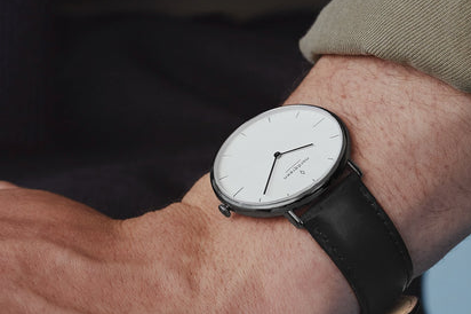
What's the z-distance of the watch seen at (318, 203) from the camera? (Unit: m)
0.334
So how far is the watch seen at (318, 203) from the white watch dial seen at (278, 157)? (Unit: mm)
23
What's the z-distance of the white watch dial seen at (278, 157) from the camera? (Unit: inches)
13.8
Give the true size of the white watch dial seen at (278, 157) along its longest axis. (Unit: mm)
38
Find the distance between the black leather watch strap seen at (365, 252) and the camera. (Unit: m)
0.331
